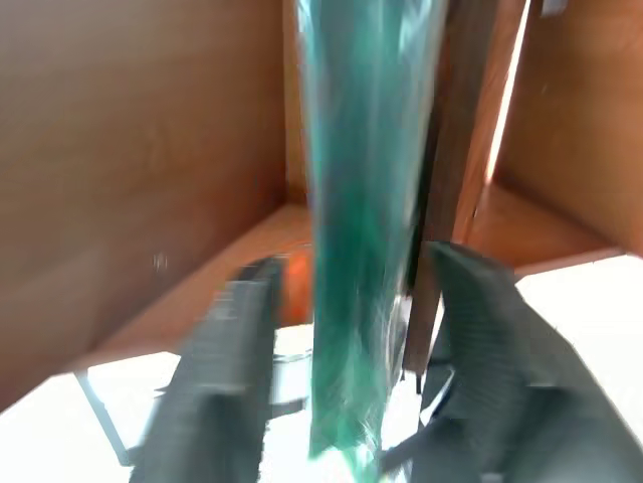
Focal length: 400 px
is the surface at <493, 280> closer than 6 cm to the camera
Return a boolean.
False
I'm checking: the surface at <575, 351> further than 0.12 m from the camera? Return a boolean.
False
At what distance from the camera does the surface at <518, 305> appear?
Approx. 7.4 cm.
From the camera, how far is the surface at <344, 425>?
Approx. 12.6 cm.
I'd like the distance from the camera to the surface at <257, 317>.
Approx. 7.3 cm.
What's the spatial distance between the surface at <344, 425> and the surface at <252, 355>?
Approx. 7.2 cm.
